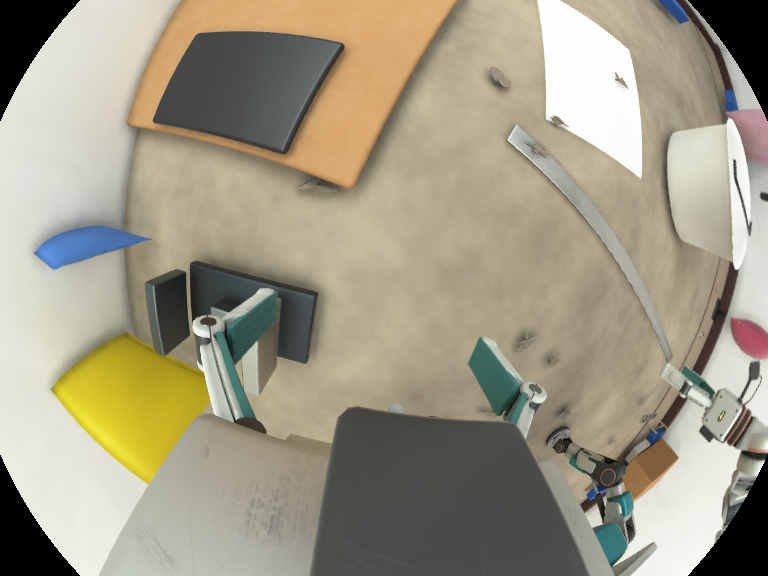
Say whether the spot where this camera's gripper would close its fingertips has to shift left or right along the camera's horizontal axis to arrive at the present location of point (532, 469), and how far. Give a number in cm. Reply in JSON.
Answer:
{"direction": "right", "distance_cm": 2.5}

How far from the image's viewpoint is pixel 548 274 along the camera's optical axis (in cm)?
44.8

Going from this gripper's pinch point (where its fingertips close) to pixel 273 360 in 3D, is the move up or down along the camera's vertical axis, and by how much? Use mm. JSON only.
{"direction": "down", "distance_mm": 95}

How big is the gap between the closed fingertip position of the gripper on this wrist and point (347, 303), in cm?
29.8

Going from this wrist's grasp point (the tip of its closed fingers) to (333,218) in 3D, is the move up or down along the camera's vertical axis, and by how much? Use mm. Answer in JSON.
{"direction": "up", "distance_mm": 148}

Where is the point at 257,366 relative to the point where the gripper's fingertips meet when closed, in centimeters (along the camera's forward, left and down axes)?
(15.0, 17.8, 8.4)

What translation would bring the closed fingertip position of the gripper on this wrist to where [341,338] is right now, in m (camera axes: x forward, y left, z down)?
(0.314, 0.079, 0.070)

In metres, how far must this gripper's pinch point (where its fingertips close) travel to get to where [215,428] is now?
0.135

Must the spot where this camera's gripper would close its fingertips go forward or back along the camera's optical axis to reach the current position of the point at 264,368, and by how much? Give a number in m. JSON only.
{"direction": "forward", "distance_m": 0.179}

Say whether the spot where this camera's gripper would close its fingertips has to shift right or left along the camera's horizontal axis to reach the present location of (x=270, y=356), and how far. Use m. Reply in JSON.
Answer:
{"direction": "left", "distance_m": 0.181}

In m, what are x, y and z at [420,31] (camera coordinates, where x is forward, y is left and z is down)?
(0.266, -0.062, -0.436)

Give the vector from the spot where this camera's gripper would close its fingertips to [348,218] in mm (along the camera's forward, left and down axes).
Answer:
(244, 56, -148)

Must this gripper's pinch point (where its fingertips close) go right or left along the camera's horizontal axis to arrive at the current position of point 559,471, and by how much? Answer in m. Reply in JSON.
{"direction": "right", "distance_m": 0.052}

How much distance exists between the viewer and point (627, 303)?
1.560ft

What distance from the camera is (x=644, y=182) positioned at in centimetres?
37.1

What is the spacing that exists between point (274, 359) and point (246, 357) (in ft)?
0.287

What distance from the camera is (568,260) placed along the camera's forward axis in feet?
1.440

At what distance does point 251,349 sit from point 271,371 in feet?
0.326

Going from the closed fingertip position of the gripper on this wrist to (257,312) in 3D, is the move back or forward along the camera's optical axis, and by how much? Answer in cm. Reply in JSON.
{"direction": "back", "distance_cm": 3.9}

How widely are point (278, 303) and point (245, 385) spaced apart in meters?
0.142
